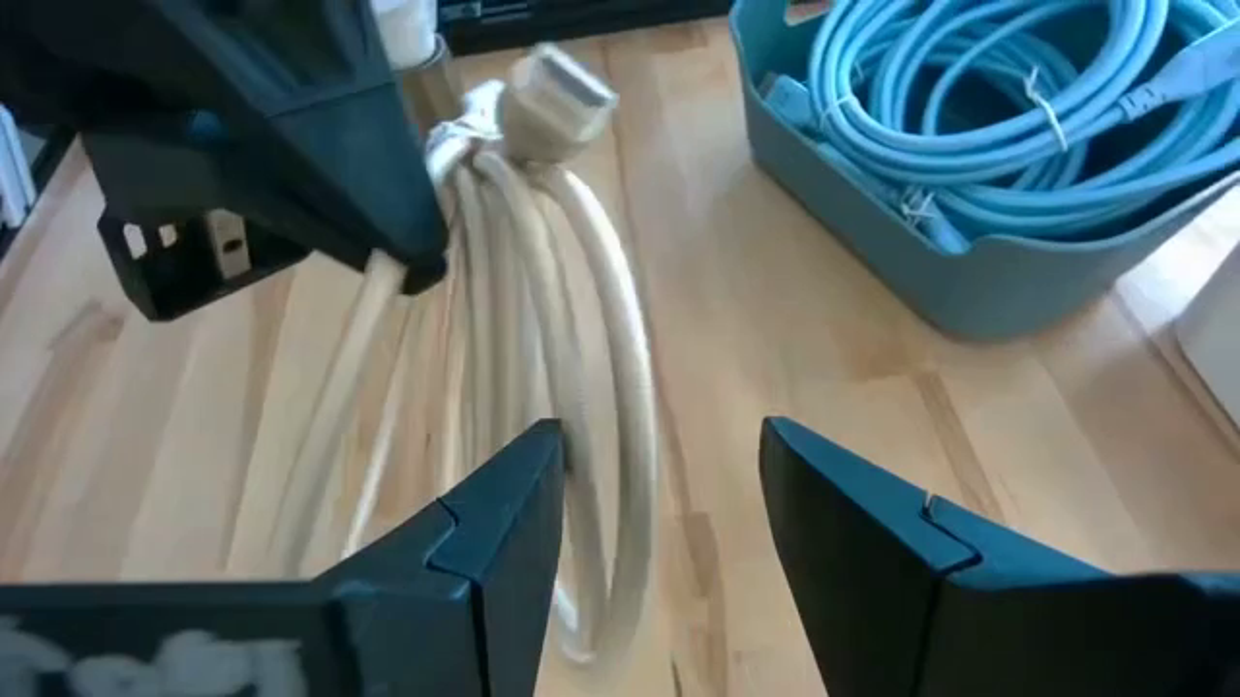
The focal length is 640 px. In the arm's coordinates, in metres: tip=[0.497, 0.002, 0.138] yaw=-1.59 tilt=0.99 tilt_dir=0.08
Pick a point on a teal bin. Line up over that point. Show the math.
Teal bin: at (992, 293)
Spot straight below the gripper: (704, 635)
Gap right in the image ≈ 0.122 m
Gap up in the image ≈ 0.111 m
Image right, in the arm's axes = (cos(yaw), sin(yaw)) = (cos(-1.59), sin(-1.59)) = (-0.019, -1.000)
Image up, in the arm's axes = (-sin(yaw), cos(yaw)) = (1.000, -0.019)
Move = gap right × image right + gap up × image up = 0.122 × (-0.019, -1.000) + 0.111 × (1.000, -0.019) = (0.109, -0.124) m
New position = tip + move = (0.497, 0.002) + (0.109, -0.124) = (0.606, -0.122) m
Length of the move = √(0.109² + (-0.124)²) = 0.165 m
Lined up already (within 0.02 m)? 0.165 ≥ 0.02, so no
